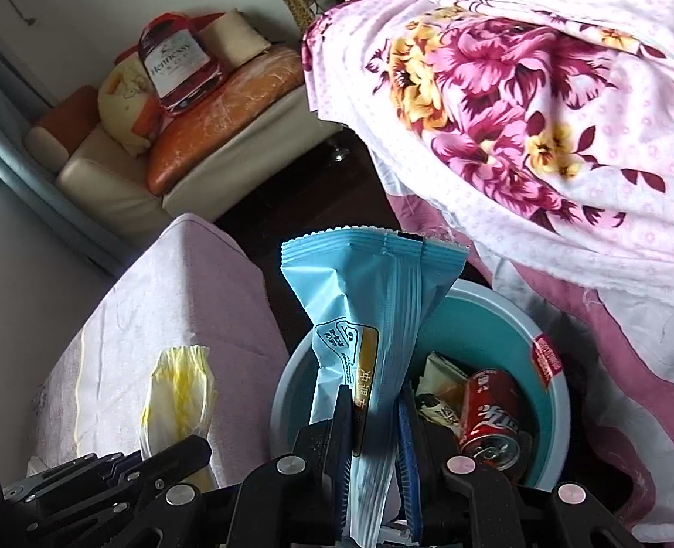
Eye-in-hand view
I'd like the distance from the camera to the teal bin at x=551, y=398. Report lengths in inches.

The camera is 7.9 inches from the teal bin at x=551, y=398.

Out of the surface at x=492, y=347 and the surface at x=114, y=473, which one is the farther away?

The surface at x=492, y=347 is further.

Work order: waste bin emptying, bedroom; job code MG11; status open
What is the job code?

The job code is MG11.

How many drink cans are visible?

One can.

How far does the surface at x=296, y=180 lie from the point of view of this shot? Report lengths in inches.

53.2 inches or so.

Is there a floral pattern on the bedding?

Yes, the bedding has a pattern of large pink and yellow flowers.

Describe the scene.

A black gripper holds a light blue wrapper over a teal bin that contains a red can and other rubbish. Floral bedding is on the right, and a cream sofa with cushions stands in the background. Another black gripper at the lower left is beside a pale piece of material with yellow stains.

